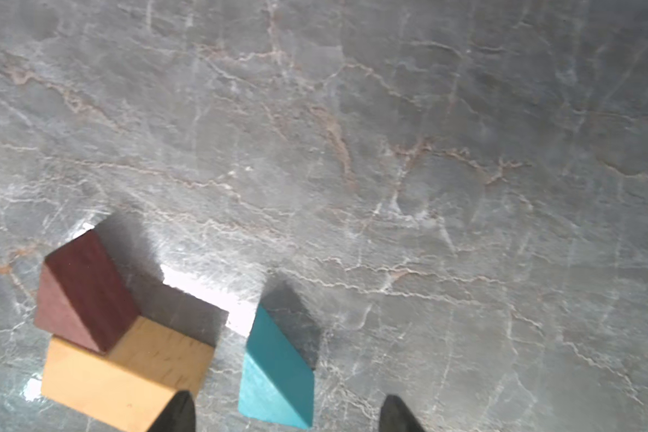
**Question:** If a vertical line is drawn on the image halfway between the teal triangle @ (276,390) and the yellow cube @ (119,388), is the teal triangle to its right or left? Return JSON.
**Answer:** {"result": "right"}

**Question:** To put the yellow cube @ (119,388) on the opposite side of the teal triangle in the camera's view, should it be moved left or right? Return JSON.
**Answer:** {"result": "right"}

